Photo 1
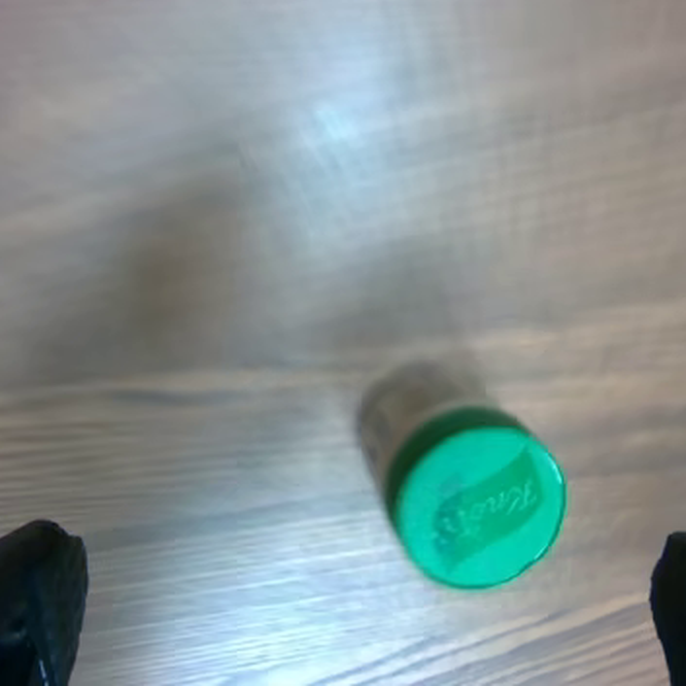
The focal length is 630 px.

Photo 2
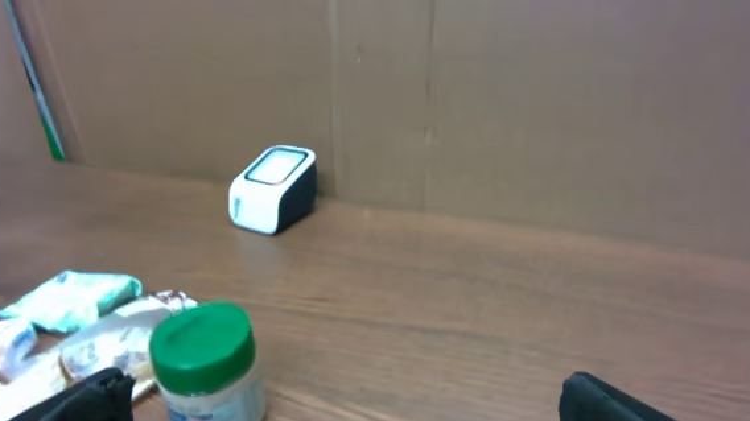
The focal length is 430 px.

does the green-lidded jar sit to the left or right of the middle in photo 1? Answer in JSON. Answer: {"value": "right"}
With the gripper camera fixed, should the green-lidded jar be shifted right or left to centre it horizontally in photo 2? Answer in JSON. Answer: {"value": "right"}
